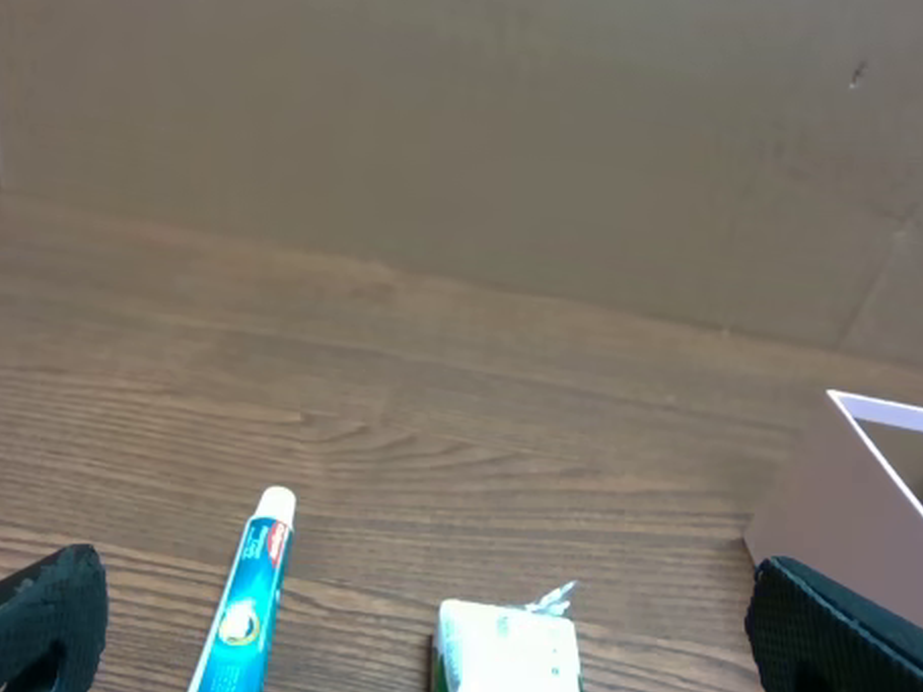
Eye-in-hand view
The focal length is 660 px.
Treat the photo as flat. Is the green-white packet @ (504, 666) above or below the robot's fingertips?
Below.
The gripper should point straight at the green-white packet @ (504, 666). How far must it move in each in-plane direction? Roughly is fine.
3 cm to the right and 14 cm down.
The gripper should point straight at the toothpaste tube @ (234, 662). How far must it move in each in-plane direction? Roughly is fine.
7 cm to the left and 14 cm down.
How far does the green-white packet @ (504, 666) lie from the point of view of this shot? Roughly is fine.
25 cm.
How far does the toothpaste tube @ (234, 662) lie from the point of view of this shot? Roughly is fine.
24 cm.
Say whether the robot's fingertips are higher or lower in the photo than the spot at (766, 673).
Higher.
